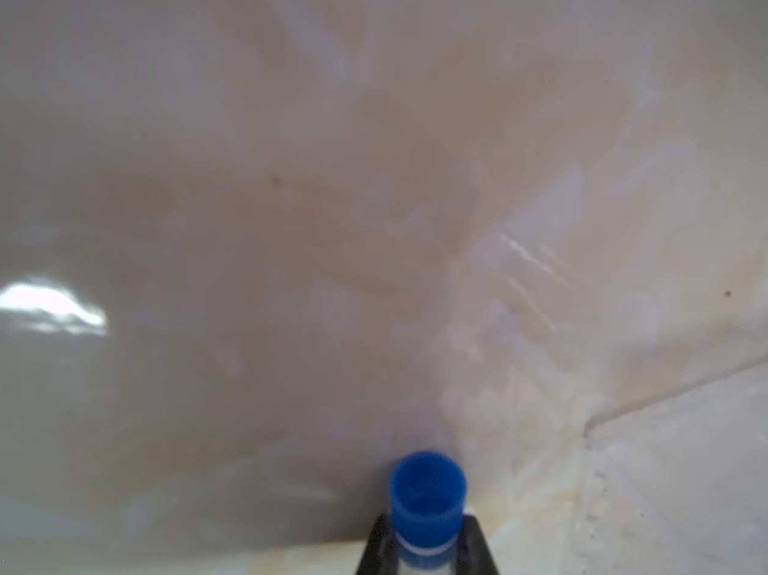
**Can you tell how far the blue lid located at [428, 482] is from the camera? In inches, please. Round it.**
About 4 in.

